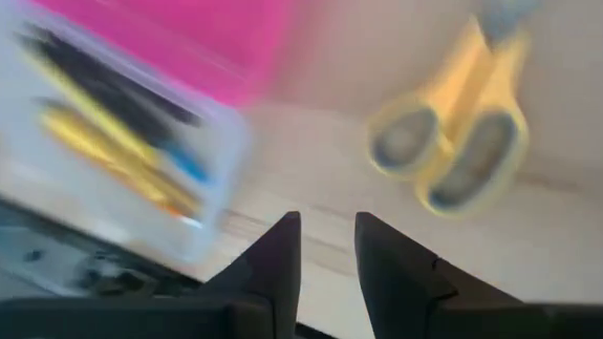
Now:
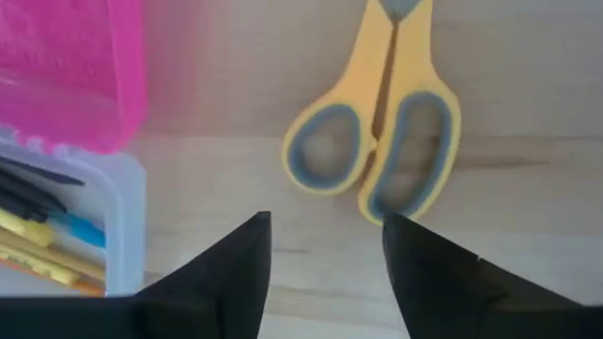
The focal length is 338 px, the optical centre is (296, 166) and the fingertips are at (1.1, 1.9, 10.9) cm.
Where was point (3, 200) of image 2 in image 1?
[132, 126]
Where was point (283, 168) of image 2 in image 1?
[364, 149]
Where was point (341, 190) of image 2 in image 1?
[406, 177]
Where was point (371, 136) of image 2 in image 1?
[445, 138]
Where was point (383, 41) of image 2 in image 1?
[471, 57]
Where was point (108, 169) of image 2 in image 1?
[222, 120]
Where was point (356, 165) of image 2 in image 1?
[425, 159]
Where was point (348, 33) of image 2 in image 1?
[445, 46]
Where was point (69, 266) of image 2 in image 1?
[167, 190]
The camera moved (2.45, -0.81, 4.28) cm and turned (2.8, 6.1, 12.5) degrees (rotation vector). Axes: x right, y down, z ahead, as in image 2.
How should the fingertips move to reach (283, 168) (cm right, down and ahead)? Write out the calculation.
Same point in image 1: (364, 149)
Lens distortion: small
Corrected for the turn = (364, 149) rotated by (-2.8, -6.1, -12.5) degrees = (324, 155)
Disparity in x = 324 - 283 = 41 px
Pixels from centre = 324 - 296 = 28 px
Depth = (focal length * move right - pixels from centre * move ahead) / disparity = (338 * 2.45 - 28 * 4.28) / 41 = (828.1 - 119.84) / 41 = 708.26 / 41 = 17.3 cm
Right of the camera = (x - centre x) * depth / focal length = (283 - 296) * 17.3 / 338 = -0.7 cm
Down from the camera = (y - centre y) * depth / focal length = (168 - 166) * 17.3 / 338 = 0.1 cm
From the fingertips = (right, down, depth) - fingertips = (-0.7, 0.1, 17.3) - (1.1, 1.9, 10.9) = (-1.8, -1.8, 6.4) cm
Between the fingers? no
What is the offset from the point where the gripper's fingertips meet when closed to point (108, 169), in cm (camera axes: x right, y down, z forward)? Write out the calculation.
Same point in image 1: (222, 120)
Lens distortion: small
Corrected for the turn = (222, 120) rotated by (-2.8, -6.1, -12.5) degrees = (177, 157)
Disparity in x = 177 - 108 = 69 px
Pixels from centre = 177 - 296 = -119 px
Depth = (focal length * move right - pixels from centre * move ahead) / disparity = (338 * 2.45 - (-119) * 4.28) / 69 = (828.1 - (-509.32)) / 69 = 1337.42 / 69 = 19.4 cm
Right of the camera = (x - centre x) * depth / focal length = (108 - 296) * 19.4 / 338 = -10.8 cm
Down from the camera = (y - centre y) * depth / focal length = (169 - 166) * 19.4 / 338 = 0.2 cm
From the fingertips = (right, down, depth) - fingertips = (-10.8, 0.2, 19.4) - (1.1, 1.9, 10.9) = (-11.9, -1.7, 8.5) cm
Between the fingers? no
